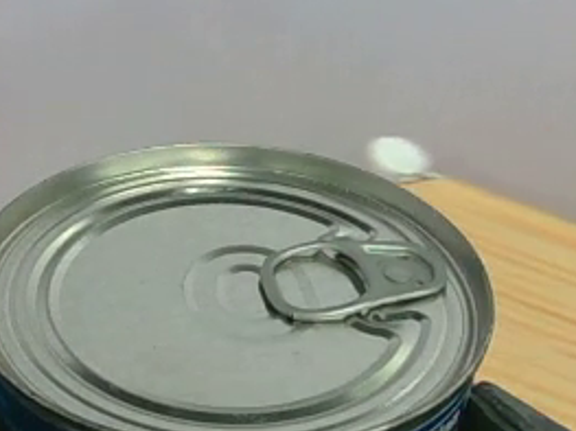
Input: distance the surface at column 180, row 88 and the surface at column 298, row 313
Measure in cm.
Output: Approx. 57.1 cm
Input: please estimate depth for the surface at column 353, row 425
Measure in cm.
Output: Approx. 11.3 cm
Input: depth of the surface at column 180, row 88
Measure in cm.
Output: Approx. 68.1 cm
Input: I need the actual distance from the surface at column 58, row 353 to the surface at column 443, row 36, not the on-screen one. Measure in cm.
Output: Approx. 53.0 cm
